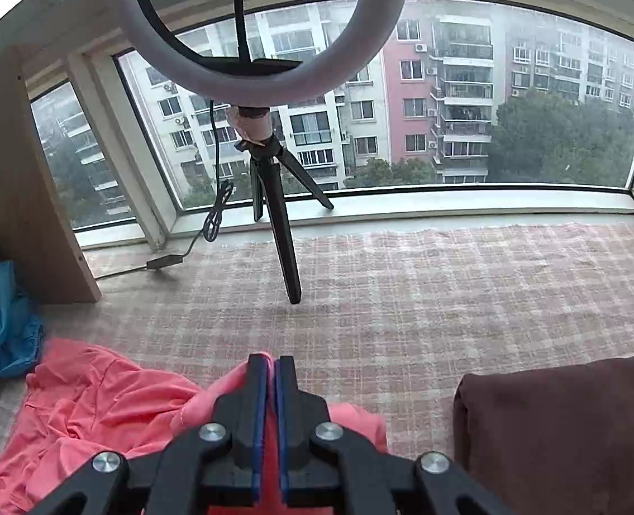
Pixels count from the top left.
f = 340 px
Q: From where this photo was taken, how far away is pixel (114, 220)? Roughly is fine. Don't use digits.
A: five hundred forty-seven millimetres
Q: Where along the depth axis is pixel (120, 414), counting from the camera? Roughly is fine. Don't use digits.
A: two hundred eighty-five millimetres
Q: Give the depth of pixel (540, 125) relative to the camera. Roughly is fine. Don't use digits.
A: four hundred ten millimetres
